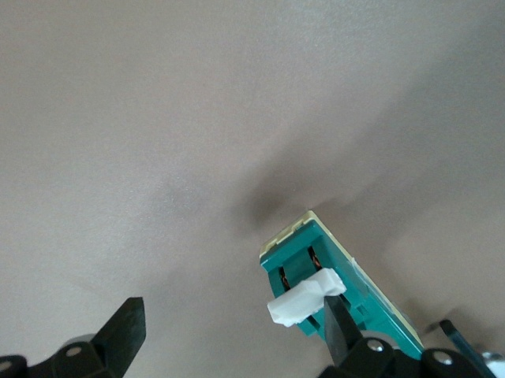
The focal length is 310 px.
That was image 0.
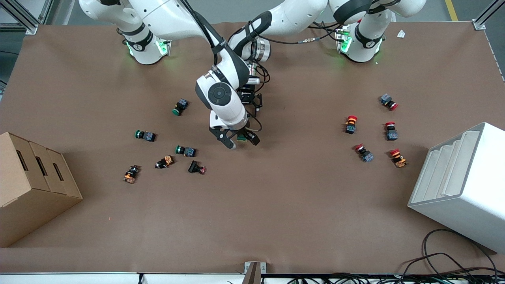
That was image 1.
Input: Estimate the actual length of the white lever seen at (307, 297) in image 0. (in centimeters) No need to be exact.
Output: The object referred to as the white lever seen at (307, 297) in image 0 is roughly 4cm long.
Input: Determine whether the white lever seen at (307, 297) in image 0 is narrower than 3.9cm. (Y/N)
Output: Y
